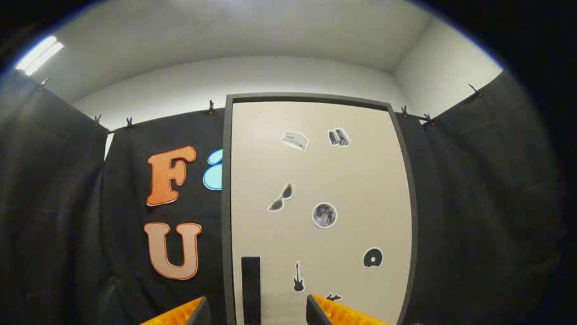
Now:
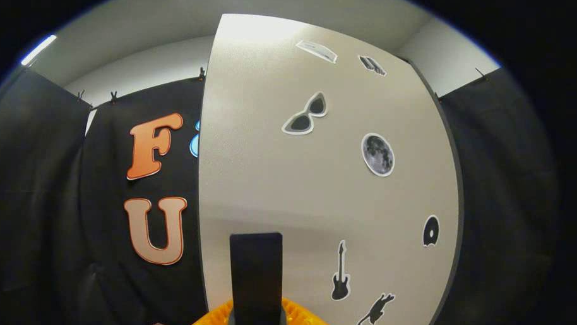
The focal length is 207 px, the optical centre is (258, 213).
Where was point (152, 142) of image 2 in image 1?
[169, 173]
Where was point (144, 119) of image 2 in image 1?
[160, 149]
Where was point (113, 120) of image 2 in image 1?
[131, 146]
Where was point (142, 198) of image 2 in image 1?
[161, 223]
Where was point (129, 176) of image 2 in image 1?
[149, 202]
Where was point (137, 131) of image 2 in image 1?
[154, 161]
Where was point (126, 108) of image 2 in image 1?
[142, 135]
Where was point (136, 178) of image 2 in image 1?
[155, 205]
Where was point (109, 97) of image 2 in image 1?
[125, 122]
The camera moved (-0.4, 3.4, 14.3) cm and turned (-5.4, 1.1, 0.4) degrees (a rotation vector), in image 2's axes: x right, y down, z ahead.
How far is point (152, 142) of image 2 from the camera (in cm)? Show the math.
Match in image 1: (169, 173)
Lens distortion: too large to triangulate
Estimated depth ≈ 73.1 cm
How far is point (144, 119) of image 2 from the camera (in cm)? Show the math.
Match in image 1: (160, 149)
Lens distortion: too large to triangulate
Estimated depth ≈ 75.0 cm
